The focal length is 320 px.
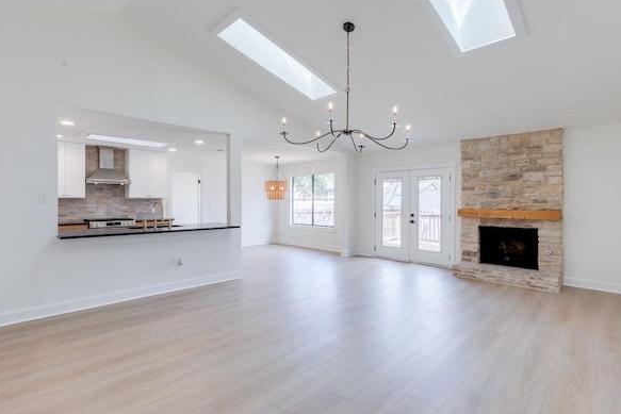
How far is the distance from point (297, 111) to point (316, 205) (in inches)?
148

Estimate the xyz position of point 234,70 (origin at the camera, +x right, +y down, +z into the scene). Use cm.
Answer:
(-112, -203, 475)

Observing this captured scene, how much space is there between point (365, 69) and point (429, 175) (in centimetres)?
301

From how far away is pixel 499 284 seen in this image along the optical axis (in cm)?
487

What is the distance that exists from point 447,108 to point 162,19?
13.3 feet

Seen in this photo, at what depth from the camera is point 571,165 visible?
15.6ft

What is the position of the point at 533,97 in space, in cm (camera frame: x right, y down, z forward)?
(291, -143, 405)

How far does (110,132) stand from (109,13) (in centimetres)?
182

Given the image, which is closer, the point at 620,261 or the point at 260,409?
the point at 260,409

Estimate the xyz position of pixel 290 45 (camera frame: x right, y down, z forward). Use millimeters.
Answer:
(-248, -2007, 3917)

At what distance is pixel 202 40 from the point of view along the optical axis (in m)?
4.22

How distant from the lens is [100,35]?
393 centimetres

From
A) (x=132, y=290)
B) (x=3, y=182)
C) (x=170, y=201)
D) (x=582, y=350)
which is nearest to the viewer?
(x=582, y=350)

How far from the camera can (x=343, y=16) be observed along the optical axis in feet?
10.8

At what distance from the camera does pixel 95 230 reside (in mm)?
4444

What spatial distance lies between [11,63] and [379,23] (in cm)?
393

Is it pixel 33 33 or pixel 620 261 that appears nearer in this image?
pixel 33 33

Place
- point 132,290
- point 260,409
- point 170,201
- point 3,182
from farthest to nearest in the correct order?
1. point 170,201
2. point 132,290
3. point 3,182
4. point 260,409

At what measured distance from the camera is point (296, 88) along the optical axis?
16.0 ft

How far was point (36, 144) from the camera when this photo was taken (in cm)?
364

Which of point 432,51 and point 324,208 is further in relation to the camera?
point 324,208

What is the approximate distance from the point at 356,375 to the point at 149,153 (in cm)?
656

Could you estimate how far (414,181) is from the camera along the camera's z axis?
6569 mm
